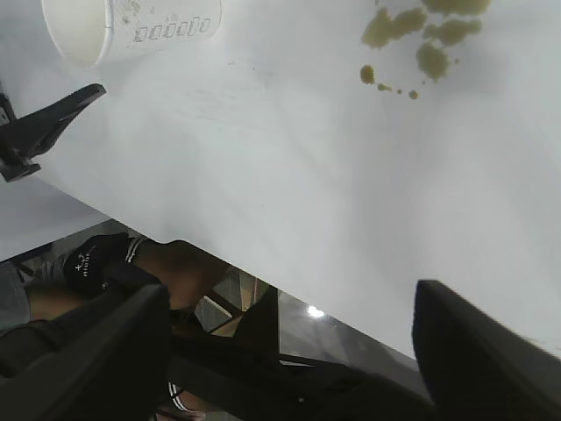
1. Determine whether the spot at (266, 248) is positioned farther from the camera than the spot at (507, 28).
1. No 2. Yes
2
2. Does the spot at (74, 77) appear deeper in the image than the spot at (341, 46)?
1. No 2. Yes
2
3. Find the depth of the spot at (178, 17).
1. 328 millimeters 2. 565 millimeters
1
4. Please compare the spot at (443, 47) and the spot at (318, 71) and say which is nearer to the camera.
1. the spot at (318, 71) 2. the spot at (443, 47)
2
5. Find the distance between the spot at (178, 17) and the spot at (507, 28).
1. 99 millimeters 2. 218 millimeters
2
